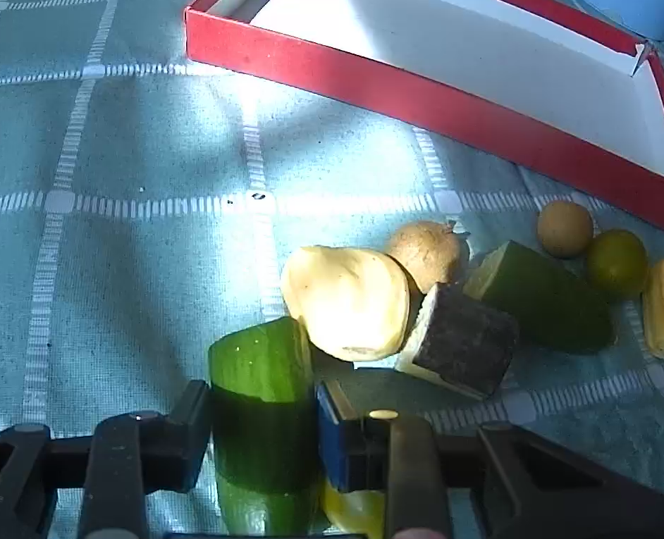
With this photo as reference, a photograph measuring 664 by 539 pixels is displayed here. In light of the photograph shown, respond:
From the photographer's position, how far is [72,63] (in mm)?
263

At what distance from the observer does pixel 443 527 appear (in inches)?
2.58

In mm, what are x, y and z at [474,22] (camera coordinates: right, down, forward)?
(114, -188, 364)

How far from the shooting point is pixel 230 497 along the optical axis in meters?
0.130

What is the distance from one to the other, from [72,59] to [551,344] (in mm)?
293

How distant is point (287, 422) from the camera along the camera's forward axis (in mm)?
134

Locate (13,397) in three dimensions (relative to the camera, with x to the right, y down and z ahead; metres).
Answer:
(-0.110, 0.045, 0.155)

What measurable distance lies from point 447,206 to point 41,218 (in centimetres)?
18.5

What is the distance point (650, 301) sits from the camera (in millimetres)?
224

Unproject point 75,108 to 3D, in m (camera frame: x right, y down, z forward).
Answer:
(-0.131, -0.085, 0.241)

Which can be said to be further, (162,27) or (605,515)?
(162,27)

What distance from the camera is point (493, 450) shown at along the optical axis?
0.088 m

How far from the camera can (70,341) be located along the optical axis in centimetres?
17.0

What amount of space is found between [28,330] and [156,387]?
5.5 centimetres

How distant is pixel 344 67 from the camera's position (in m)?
0.255

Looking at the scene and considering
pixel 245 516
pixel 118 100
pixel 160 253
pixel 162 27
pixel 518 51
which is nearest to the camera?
pixel 245 516

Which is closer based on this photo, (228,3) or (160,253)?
(160,253)

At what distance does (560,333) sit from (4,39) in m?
0.358

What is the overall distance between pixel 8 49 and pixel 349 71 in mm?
214

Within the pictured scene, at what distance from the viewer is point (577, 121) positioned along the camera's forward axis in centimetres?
31.3

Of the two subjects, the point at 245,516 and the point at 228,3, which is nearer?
the point at 245,516

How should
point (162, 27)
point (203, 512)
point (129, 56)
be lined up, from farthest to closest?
1. point (162, 27)
2. point (129, 56)
3. point (203, 512)
